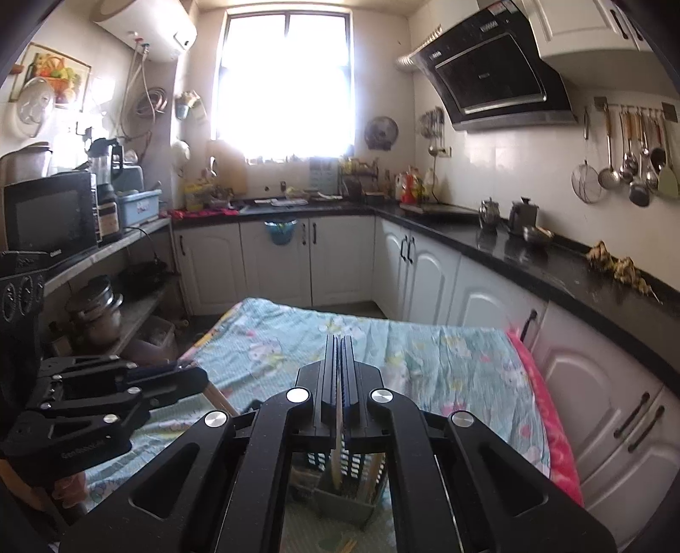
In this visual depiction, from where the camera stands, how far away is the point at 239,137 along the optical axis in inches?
67.99

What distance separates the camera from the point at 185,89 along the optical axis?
134.3cm

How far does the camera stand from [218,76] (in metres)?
1.48

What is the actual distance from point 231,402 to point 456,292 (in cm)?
80.3

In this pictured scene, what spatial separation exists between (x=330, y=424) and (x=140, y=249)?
71.04 inches

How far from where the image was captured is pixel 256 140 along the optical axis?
5.814ft

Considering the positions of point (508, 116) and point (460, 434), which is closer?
point (460, 434)

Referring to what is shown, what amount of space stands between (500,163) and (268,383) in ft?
4.87

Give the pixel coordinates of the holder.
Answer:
(344, 494)

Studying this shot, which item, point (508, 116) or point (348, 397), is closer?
point (348, 397)

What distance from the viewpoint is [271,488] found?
45 millimetres

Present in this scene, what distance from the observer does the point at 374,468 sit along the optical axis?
0.712 ft

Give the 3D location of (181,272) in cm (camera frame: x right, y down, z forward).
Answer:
(-98.0, -4.5, 142.9)

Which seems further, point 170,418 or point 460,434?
point 170,418

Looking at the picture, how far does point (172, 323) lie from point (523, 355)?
1483mm

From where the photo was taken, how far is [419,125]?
1.84 metres

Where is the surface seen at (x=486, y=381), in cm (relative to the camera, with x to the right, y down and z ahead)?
(29.6, 20.2, 43.0)

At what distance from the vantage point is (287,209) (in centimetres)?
147.3
